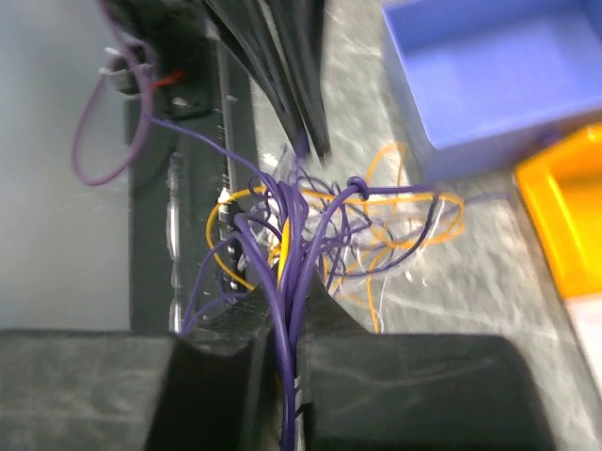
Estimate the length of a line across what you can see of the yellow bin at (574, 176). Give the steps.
Real size ≈ 12.4 cm
Edge pixels: (558, 142), (558, 290)
Apparent size = 290 − 142 = 148 px
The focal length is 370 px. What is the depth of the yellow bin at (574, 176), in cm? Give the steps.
Distance = focal length × real size ÷ apparent size = 370 × 12.4 ÷ 148 = 31.0 cm
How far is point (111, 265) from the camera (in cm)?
40.6
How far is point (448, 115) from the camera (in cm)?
39.0
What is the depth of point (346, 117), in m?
0.415
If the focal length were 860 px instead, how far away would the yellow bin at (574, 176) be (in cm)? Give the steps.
Distance = focal length × real size ÷ apparent size = 860 × 12.4 ÷ 148 = 72.1 cm
